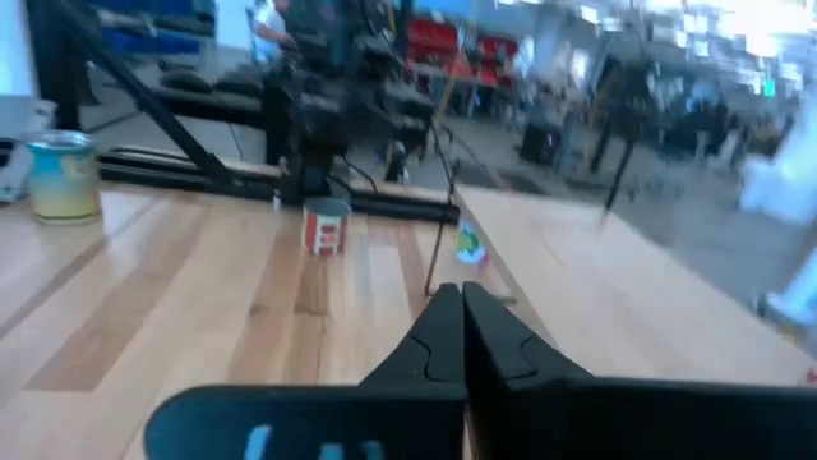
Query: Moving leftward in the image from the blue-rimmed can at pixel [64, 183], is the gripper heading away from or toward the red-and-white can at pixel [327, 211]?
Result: away from
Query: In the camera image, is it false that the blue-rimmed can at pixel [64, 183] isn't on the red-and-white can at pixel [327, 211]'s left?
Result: yes
